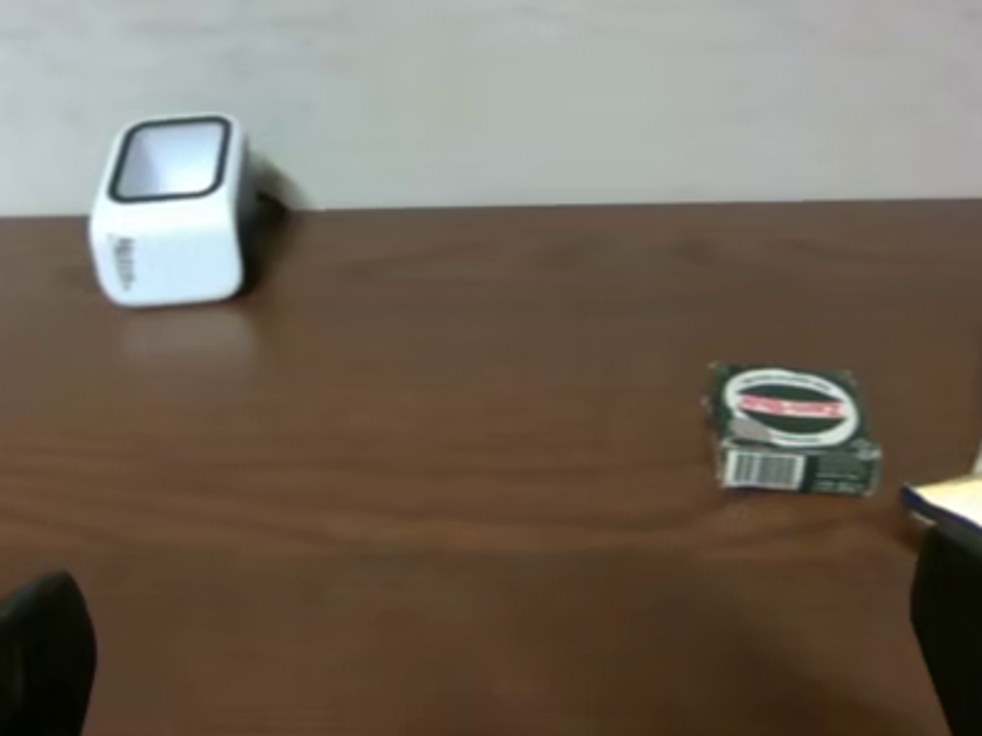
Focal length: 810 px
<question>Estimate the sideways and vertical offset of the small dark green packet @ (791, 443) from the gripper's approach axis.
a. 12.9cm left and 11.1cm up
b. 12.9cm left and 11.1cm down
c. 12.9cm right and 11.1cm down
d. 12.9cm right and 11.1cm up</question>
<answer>c.</answer>
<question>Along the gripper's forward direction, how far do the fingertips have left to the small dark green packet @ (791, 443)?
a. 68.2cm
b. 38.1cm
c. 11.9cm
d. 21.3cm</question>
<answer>d.</answer>
